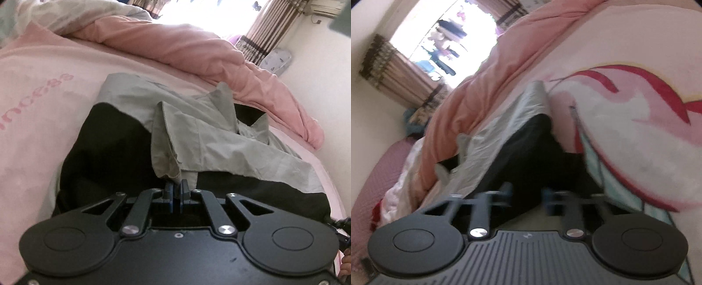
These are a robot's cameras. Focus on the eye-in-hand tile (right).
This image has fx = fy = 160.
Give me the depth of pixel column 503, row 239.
2.1 inches or so.
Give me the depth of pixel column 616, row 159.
5.2 inches or so.
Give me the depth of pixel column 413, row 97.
74.2 inches or so.
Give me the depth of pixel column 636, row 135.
5.0 inches or so.
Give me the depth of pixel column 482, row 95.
23.6 inches or so.
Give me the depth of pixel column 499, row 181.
5.7 inches or so.
